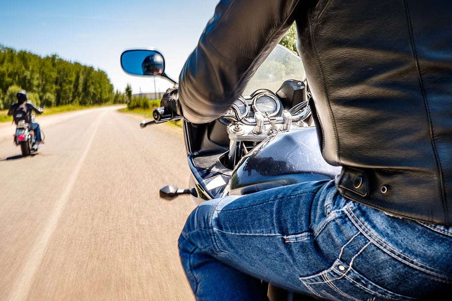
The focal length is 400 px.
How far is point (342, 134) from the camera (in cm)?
81.0
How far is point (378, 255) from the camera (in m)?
0.771
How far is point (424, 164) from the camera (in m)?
0.719
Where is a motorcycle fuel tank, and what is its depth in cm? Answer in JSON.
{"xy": [281, 162], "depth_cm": 124.2}
